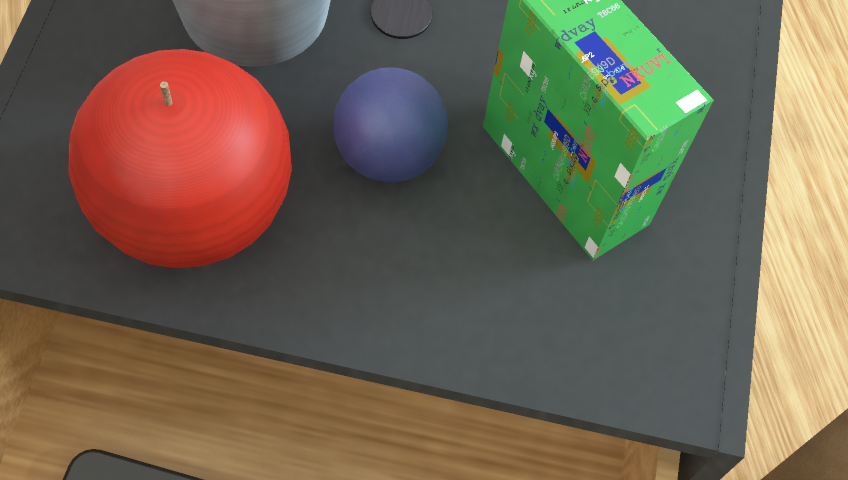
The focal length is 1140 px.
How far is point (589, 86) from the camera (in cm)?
36.5
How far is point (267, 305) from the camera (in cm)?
41.2
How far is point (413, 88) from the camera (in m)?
0.409
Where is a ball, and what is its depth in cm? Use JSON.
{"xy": [390, 125], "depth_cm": 40.3}
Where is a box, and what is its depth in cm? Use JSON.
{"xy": [592, 114], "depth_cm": 37.2}
